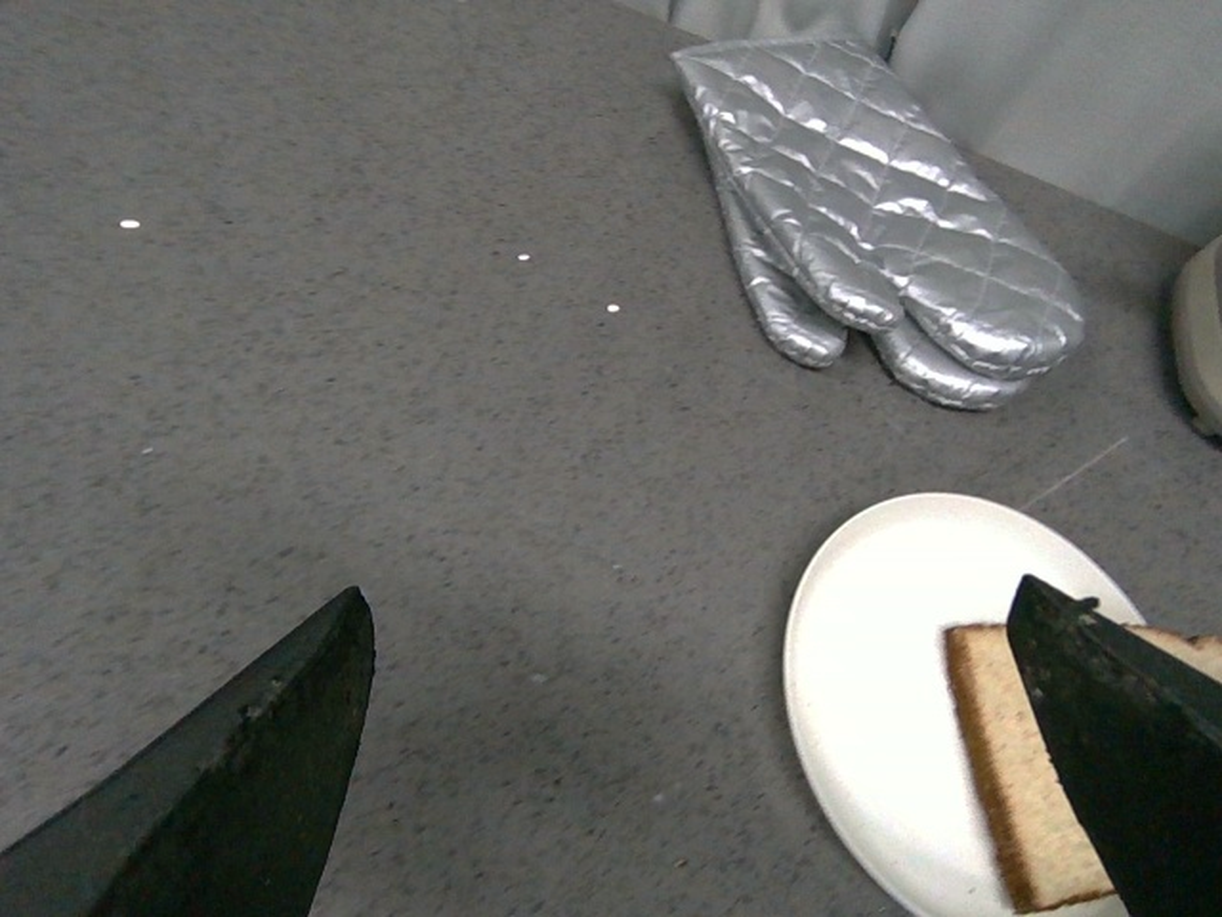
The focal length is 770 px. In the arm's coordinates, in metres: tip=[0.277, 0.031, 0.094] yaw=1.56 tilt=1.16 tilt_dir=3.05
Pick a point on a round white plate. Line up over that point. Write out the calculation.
Round white plate: pixel (919, 564)
Spot straight below the gripper: (516, 856)
Gap right in the picture ≈ 0.177 m
Gap up in the picture ≈ 0.129 m
Picture right, in the arm's axes = (cos(yaw), sin(yaw)) = (cos(1.56), sin(1.56)) = (0.011, 1.000)
Picture up, in the arm's axes = (-sin(yaw), cos(yaw)) = (-1.000, 0.011)
Move = gap right · picture right + gap up · picture up = 0.177 · (0.011, 1.000) + 0.129 · (-1.000, 0.011) = (-0.127, 0.178) m
Goal = tip + move = (0.277, 0.031) + (-0.127, 0.178) = (0.150, 0.209) m
Length of the move = √((-0.127)² + 0.178²) = 0.219 m
Lined up already (within 0.02 m)? 0.219 ≥ 0.02, so no
